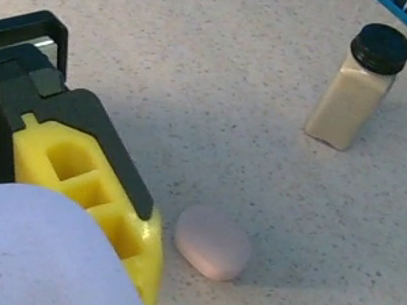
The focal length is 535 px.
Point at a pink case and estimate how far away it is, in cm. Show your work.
Location: (214, 241)
Edges: (181, 211), (241, 270)
Apparent span = √((241 - 181)² + (270 - 211)²) = 84 px
True span ≈ 6.0 cm
Distance = focal length · true span / apparent span = 535 · 6.0 / 84 = 38.2 cm
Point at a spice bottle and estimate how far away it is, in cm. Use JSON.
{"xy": [360, 87], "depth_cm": 41.2}
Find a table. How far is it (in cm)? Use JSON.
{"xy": [253, 32], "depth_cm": 54.8}
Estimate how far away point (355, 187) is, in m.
0.455
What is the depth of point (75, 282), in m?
0.098
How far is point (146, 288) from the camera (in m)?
0.125
